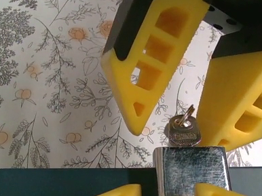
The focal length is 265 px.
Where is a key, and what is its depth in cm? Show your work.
Pixel: (182, 130)
Edge pixels: (164, 132), (197, 124)
Apparent size = sqrt((197 - 164)^2 + (132 - 124)^2) = 34 px
Real size: about 1.4 cm
Depth = focal length * real size / apparent size = 265 * 1.4 / 34 = 10.9 cm
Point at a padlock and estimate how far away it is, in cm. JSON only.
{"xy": [191, 174], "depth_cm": 9.8}
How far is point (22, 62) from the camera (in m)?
0.278
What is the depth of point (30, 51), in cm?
28.7
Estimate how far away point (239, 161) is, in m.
0.257
